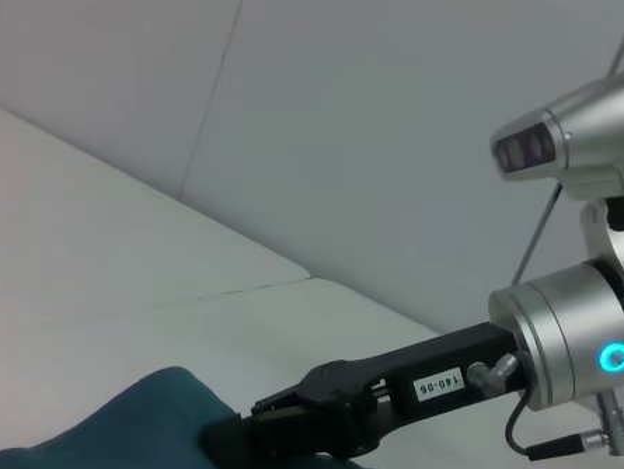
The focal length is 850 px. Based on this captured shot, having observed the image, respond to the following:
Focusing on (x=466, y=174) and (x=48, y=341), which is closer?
(x=48, y=341)

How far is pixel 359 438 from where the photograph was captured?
1.297ft

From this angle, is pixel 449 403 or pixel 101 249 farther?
pixel 101 249

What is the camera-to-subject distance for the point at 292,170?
87.8 centimetres

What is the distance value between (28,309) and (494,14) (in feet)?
1.618

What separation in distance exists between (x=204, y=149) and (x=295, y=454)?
568mm

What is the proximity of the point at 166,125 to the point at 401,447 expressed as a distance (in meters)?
0.524

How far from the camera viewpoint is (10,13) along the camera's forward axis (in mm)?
1019

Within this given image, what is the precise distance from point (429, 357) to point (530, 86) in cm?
44.3

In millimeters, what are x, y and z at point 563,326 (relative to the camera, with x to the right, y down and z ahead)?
(117, 43, 404)

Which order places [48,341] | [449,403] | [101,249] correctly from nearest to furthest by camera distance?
[449,403] → [48,341] → [101,249]

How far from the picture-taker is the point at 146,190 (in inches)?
36.24

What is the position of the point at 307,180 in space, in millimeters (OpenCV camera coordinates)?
(-4, -55, 871)

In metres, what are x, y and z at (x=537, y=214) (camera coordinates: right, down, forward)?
(0.203, -0.018, 0.782)

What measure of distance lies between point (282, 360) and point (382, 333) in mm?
164

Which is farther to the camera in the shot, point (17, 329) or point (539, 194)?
point (539, 194)

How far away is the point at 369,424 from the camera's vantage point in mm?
396

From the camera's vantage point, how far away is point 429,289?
0.824 m

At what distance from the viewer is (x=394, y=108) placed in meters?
0.830

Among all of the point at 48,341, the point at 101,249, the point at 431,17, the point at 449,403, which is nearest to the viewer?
the point at 449,403

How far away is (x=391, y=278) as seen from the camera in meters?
0.839

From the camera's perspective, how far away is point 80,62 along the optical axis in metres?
0.982

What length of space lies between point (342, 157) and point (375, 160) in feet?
0.111
